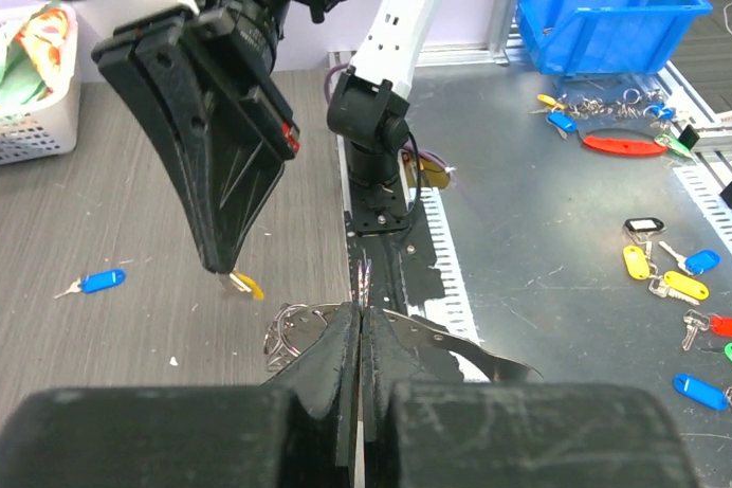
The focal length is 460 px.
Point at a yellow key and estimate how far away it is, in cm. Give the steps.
Position in the image: (684, 285)
Edges: (664, 275), (707, 294)
Apparent size = sqrt((707 - 664)^2 + (294 - 275)^2) = 47 px
True size ≈ 5.1 cm
Depth = focal length * true size / apparent size = 460 * 5.1 / 47 = 49.9 cm
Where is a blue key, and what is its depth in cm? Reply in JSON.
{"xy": [691, 386], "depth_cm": 45.1}
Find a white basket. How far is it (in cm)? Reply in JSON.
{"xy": [31, 131], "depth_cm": 58.8}
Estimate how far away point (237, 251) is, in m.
0.262
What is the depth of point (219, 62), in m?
0.234
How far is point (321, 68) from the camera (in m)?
0.780
